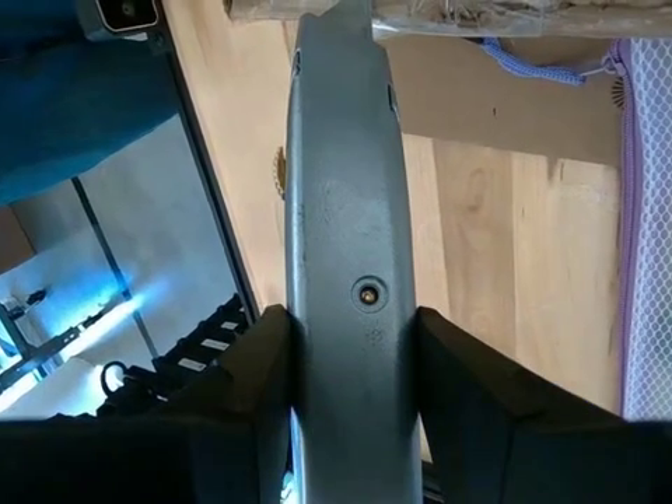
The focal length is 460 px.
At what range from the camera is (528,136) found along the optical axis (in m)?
0.245

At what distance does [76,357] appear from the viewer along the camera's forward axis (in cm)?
273.7

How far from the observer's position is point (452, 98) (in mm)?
253

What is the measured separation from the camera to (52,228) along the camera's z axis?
247.7 cm

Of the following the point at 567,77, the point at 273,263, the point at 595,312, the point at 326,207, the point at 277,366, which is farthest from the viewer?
the point at 273,263

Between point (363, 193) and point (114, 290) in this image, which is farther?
point (114, 290)

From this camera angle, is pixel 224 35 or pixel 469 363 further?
pixel 224 35

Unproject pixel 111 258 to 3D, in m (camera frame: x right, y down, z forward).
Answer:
(-1.189, 0.033, 2.326)

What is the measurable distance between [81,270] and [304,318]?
2.864 m

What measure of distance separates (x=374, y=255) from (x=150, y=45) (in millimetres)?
323

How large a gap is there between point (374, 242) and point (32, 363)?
3007 millimetres

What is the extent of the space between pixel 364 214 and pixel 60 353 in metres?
3.128

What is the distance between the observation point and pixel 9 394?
7.906ft

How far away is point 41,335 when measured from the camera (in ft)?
9.007

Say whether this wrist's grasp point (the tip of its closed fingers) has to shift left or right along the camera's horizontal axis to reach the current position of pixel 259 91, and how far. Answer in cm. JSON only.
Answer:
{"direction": "left", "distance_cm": 5.7}

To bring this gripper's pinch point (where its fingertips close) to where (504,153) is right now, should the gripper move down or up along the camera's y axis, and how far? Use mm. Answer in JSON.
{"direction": "up", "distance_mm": 73}

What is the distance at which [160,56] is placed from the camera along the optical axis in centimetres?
33.5

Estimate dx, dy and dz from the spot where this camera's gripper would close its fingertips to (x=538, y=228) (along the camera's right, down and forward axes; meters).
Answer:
(0.112, -0.032, 0.157)

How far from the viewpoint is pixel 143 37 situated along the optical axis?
32.3cm

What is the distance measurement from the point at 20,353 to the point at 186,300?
1.145 m

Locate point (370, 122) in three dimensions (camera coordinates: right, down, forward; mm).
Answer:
(7, -29, 101)

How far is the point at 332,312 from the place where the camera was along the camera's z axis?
3.68 inches

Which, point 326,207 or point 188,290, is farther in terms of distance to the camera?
point 188,290

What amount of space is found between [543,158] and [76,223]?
2.562 meters

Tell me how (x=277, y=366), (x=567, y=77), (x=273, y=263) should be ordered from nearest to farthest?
(x=277, y=366)
(x=567, y=77)
(x=273, y=263)

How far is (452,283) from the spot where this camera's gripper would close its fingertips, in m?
0.215

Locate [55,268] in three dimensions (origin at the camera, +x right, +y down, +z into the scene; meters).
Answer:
(-1.732, 0.099, 2.688)
